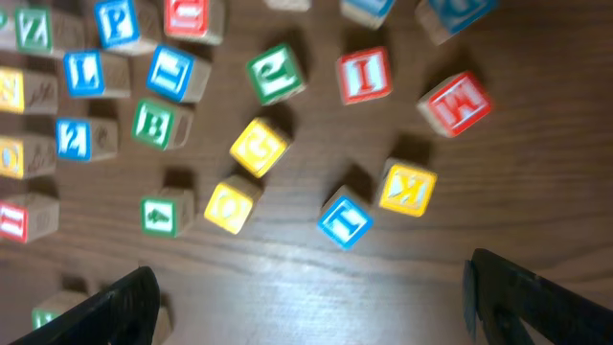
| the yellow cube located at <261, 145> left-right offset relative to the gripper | Left by 31 millimeters. |
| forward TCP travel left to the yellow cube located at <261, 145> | 134 millimeters. |
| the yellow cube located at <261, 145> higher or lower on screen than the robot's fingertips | Higher. |
